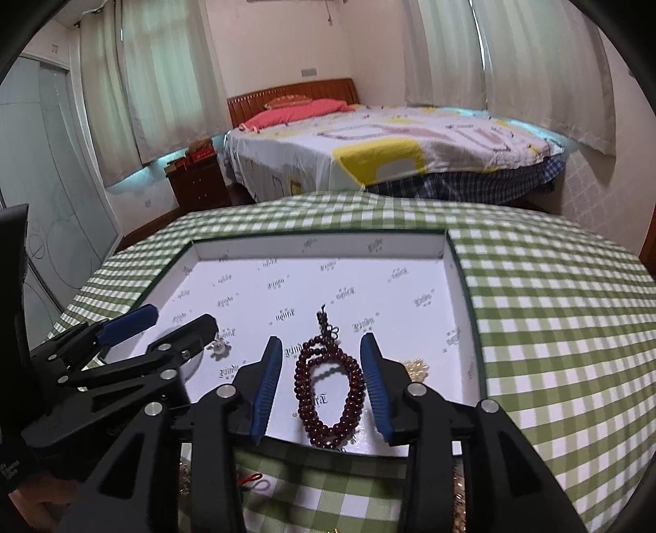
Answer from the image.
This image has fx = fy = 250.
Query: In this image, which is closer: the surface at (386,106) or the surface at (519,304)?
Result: the surface at (519,304)
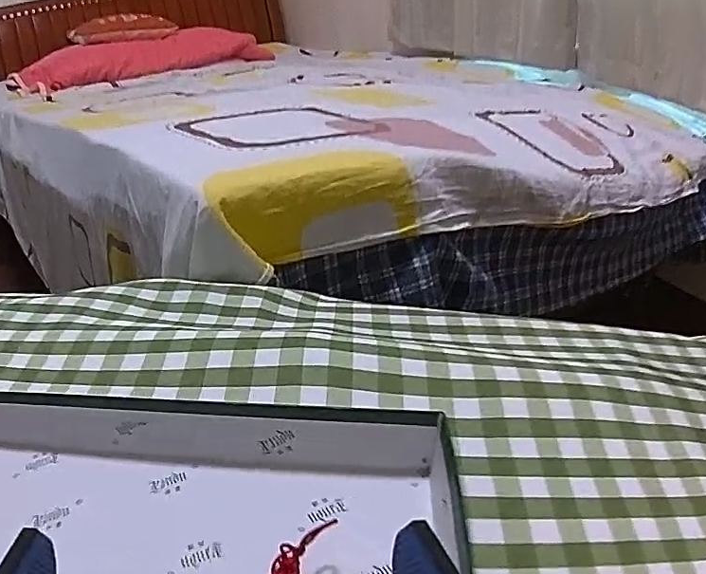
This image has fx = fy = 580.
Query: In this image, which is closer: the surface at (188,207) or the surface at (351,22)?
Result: the surface at (188,207)
